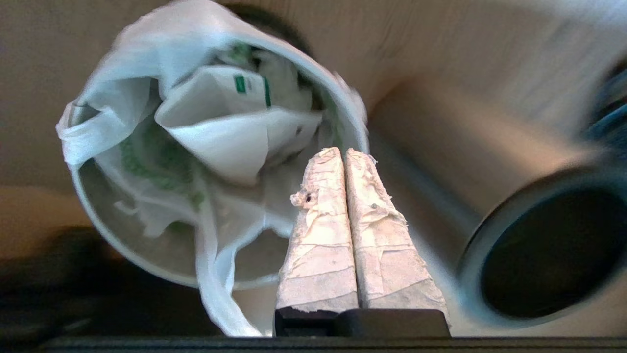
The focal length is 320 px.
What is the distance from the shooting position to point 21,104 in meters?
0.443

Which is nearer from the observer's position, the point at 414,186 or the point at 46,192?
the point at 414,186

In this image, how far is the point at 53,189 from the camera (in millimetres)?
502

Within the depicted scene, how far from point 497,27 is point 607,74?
25.7cm

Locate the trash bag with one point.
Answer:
(205, 117)

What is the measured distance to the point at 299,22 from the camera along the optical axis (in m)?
0.454

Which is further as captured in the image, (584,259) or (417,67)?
(417,67)

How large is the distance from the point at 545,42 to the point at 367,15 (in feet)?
1.054

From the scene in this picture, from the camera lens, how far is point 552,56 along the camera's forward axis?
54.7 centimetres

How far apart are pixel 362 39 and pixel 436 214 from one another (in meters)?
0.293

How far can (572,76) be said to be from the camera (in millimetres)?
570

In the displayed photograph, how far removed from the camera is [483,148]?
0.317 metres

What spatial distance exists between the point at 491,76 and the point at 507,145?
1.013ft

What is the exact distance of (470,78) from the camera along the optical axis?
539mm

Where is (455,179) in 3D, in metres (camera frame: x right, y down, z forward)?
(0.144, 0.001, 0.325)

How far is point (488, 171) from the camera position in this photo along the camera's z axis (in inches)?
11.57

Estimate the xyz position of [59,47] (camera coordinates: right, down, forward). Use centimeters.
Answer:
(-34.4, -17.6, 42.0)

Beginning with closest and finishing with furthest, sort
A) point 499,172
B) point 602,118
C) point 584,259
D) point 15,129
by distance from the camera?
point 499,172 → point 584,259 → point 15,129 → point 602,118
